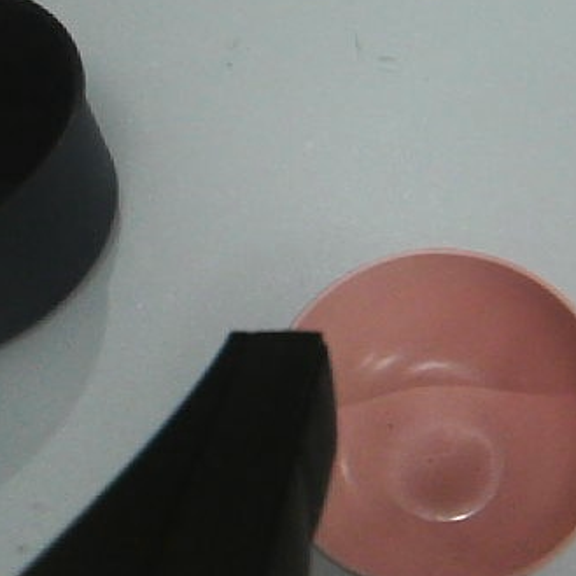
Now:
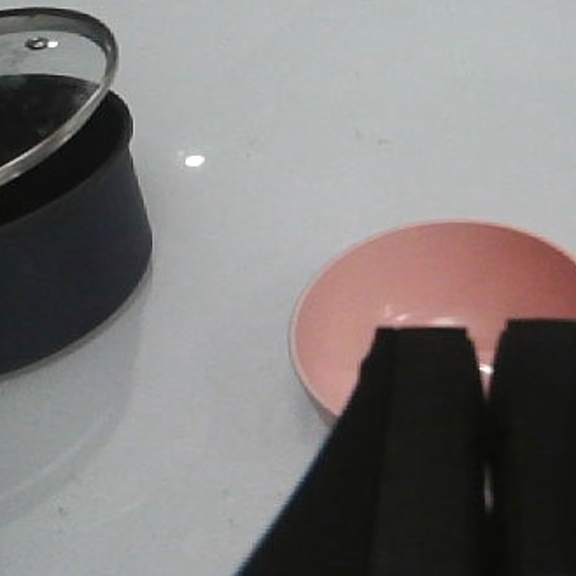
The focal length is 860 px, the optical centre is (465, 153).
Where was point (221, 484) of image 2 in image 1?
hidden
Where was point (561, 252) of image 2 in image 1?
[572, 317]
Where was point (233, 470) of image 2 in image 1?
hidden
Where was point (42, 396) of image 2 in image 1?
out of view
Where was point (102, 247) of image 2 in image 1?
[54, 241]
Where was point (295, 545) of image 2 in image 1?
on the gripper
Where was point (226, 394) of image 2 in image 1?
hidden
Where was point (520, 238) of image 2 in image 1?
[528, 286]
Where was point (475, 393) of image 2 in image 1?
on the gripper
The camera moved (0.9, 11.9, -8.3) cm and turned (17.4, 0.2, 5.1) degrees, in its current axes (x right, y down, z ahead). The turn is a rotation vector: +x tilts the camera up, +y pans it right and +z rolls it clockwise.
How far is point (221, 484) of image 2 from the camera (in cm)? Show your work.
In image 1: hidden, so can't triangulate
Estimated depth ~ 36.7 cm
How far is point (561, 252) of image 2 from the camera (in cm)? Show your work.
In image 1: (572, 317)
Lens distortion: small
With the camera's turn undone = (572, 317) rotated by (-17.4, -0.2, -5.1) degrees = (609, 602)
Parallax in y = 602 - 252 = 350 px
Pixels from centre = 602 - 153 = 449 px
Depth = (focal length * move down - pixels from centre * move ahead) / parallax = (860 * 11.9 - 449 * (-8.3)) / 350 = (10234 - (-3726.7)) / 350 = 13960.7 / 350 = 39.9 cm
